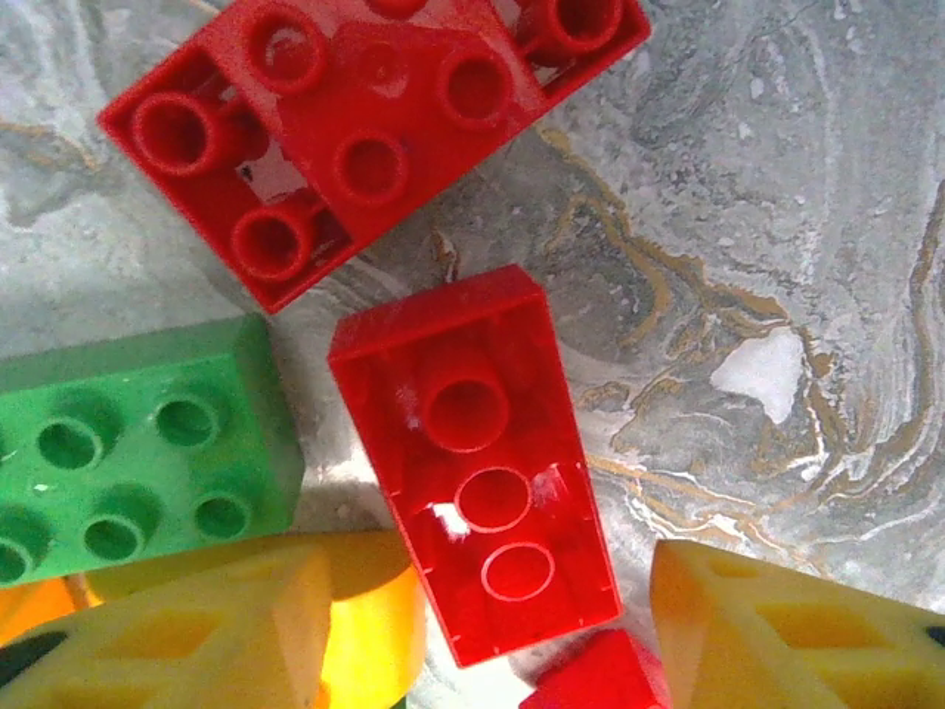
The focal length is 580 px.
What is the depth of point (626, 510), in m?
0.125
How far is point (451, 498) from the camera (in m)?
0.093
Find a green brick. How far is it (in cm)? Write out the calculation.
Pixel: (149, 446)
Edges: (116, 341), (157, 554)
Apparent size = √((157 − 116)² + (554 − 341)²) = 217 px
Physical size ≈ 3.4 cm
Depth = focal length × physical size ÷ apparent size = 580 × 3.4 ÷ 217 = 9.1 cm
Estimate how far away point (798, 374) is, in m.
0.119
